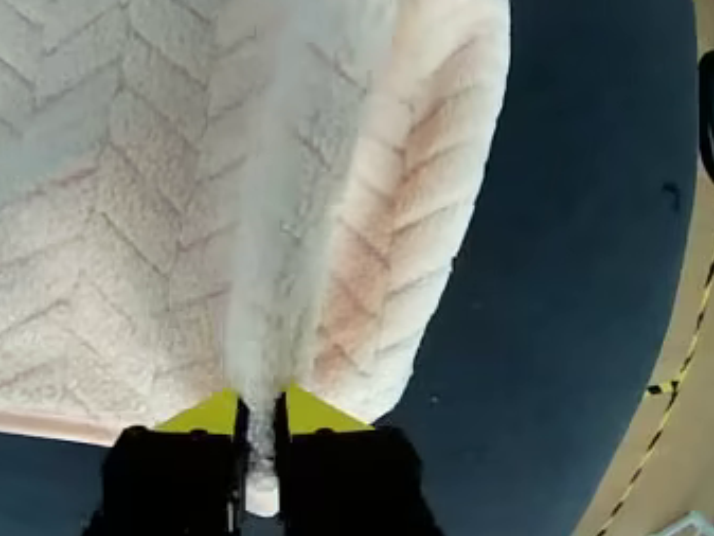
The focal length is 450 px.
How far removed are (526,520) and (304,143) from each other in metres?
0.232

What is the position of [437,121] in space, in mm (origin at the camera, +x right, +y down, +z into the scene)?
(26, -44, 131)

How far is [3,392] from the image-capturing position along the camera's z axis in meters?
0.126

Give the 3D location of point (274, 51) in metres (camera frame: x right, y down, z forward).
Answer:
(-0.023, -0.064, 0.120)

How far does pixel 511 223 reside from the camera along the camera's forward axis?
16.4 centimetres

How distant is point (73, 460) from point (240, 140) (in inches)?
5.90

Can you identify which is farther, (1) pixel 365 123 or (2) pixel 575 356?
(2) pixel 575 356

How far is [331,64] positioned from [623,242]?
153 mm

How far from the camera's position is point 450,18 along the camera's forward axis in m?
0.125

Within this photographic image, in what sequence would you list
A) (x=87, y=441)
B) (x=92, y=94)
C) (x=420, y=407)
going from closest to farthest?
(x=92, y=94) → (x=87, y=441) → (x=420, y=407)

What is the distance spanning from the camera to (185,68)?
119 mm

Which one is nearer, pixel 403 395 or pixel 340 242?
pixel 340 242

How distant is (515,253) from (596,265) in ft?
0.155

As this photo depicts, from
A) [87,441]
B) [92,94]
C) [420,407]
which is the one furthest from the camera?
[420,407]

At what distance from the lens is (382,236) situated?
0.134 metres

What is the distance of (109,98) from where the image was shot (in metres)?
0.115

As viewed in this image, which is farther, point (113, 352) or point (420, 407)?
point (420, 407)

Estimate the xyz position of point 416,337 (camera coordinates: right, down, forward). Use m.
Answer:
(0.019, 0.022, 0.140)

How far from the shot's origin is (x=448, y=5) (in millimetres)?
124

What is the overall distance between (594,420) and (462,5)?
0.204 m

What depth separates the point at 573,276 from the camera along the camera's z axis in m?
0.178

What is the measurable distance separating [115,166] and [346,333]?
0.289 ft

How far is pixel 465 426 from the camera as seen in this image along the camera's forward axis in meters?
0.183
